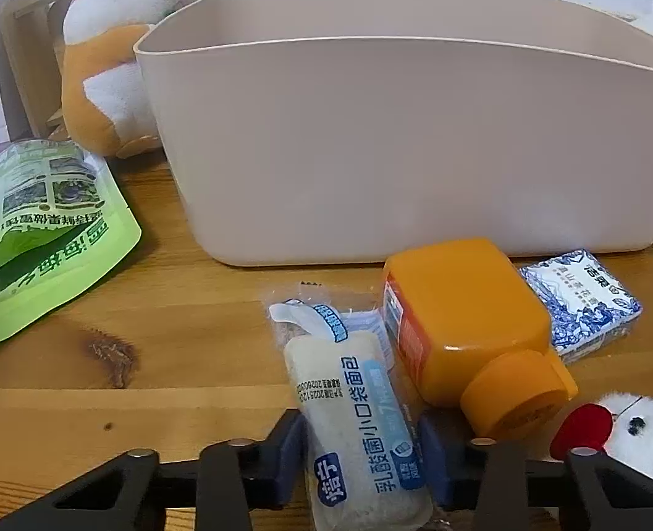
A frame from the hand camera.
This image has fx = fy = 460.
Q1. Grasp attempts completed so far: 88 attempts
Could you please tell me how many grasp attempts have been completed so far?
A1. So far, 88 grasp attempts have been completed.

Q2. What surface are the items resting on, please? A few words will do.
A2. A wooden tabletop.

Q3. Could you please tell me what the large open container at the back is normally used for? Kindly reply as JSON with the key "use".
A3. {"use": "storing or holding items"}

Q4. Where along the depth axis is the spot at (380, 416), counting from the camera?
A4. 13.6 cm

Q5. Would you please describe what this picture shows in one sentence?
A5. Dark gripper fingers reach towards a clear-wrapped white roll and an orange bottle, with a large pale bin, a green pouch, a blue-and-white packet and parts of plush toys around them.

